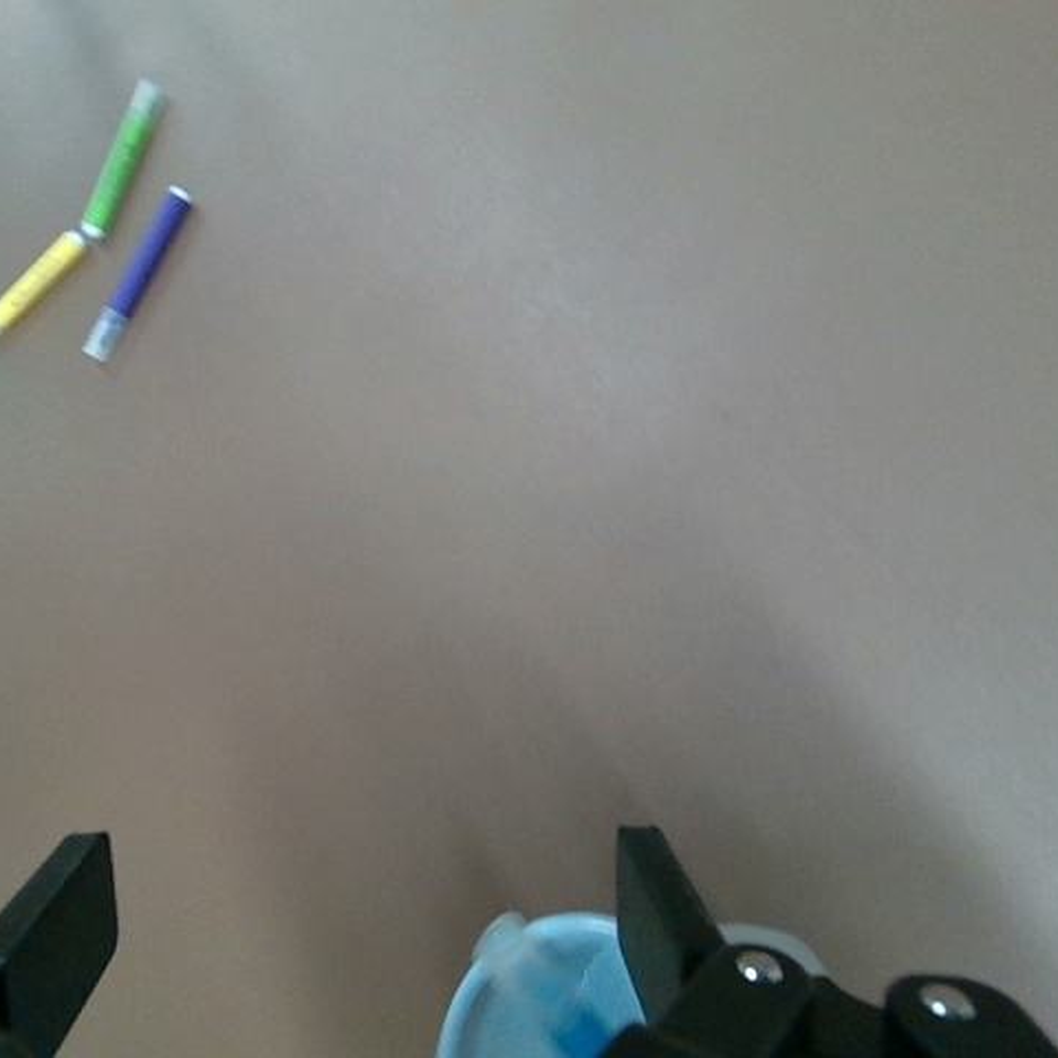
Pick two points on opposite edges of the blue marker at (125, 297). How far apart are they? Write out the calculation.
Physical span ≈ 13.2 cm
Edges: (93, 358), (184, 190)
Apparent span = √((184 - 93)² + (358 - 190)²) = 191 px
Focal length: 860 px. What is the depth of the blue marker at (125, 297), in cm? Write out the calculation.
Distance from the camera = focal length · physical span / apparent span = 860 · 13.2 / 191 = 59.4 cm
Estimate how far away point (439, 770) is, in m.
0.367
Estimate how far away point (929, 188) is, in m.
0.341
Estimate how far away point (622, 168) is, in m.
0.420
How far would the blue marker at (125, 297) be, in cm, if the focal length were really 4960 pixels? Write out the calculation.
Distance from the camera = focal length · physical span / apparent span = 4960 · 13.2 / 191 = 342.8 cm
